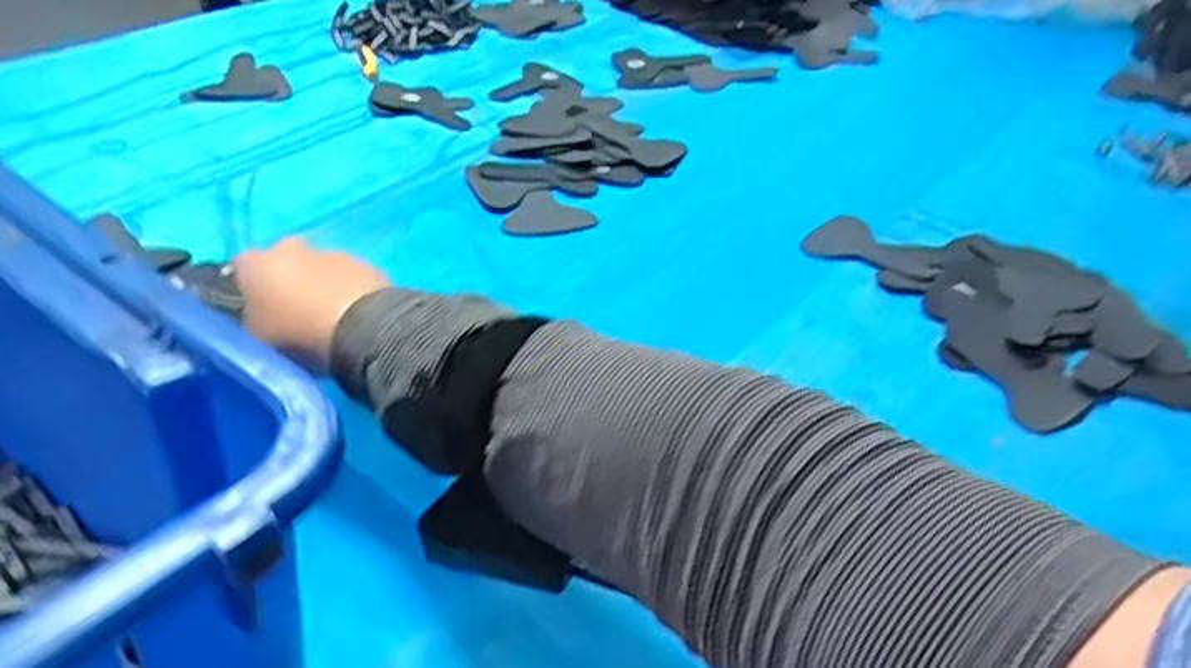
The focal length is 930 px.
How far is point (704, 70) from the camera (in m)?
0.963
